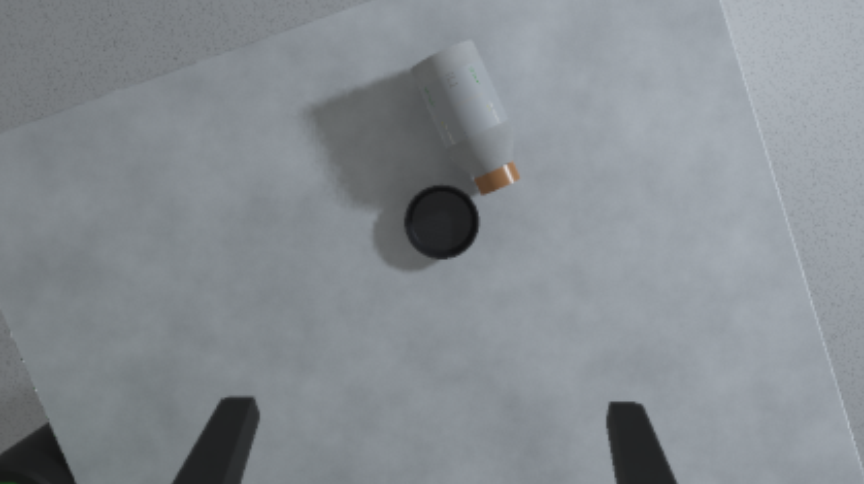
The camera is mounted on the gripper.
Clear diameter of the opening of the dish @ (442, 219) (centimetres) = 5 centimetres
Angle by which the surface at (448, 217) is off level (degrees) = 0°
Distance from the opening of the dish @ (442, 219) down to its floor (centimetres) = 1 centimetre
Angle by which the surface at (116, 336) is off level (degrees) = 0°
